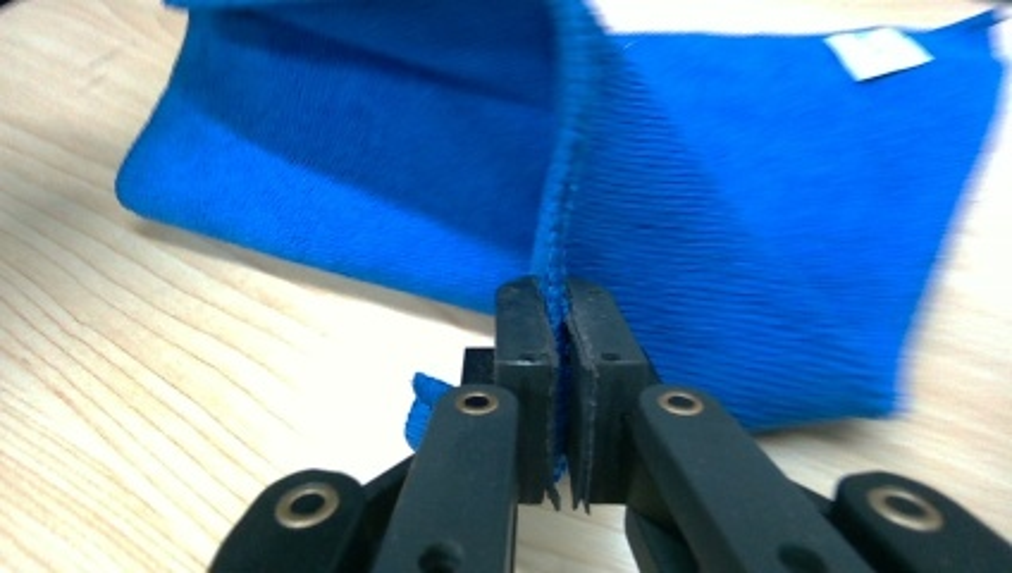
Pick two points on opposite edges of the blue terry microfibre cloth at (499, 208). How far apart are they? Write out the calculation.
Physical span ~ 27.2 cm
Edge pixels: (119, 195), (945, 224)
Span in the image = sqrt((945 - 119)**2 + (224 - 195)**2) = 827 px
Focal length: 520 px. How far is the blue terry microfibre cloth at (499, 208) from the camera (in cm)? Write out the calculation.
Distance from the camera = focal length * physical span / span in the image = 520 * 27.2 / 827 = 17.1 cm
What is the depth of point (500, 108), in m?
0.158
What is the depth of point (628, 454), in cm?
7.4
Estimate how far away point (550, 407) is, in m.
0.076
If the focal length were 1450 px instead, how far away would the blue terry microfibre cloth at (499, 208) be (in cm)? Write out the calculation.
Distance from the camera = focal length * physical span / span in the image = 1450 * 27.2 / 827 = 47.7 cm
